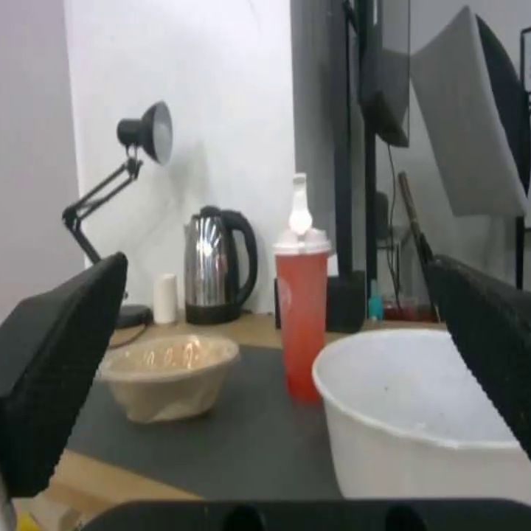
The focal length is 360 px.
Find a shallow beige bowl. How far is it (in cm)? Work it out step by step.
Location: (168, 378)
Endpoints: (110, 388), (228, 368)
Span in pixels = √((228 - 110)² + (388 - 368)²) = 120 px
Actual span ≈ 16.0 cm
Distance from the camera = focal length × actual span / span in pixels = 360 × 16.0 / 120 = 48.0 cm
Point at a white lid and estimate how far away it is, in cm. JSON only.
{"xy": [301, 238], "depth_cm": 49.2}
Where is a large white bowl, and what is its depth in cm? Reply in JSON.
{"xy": [416, 448], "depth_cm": 25.5}
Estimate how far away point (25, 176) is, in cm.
121.0
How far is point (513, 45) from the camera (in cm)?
249.9
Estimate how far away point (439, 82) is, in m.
1.670
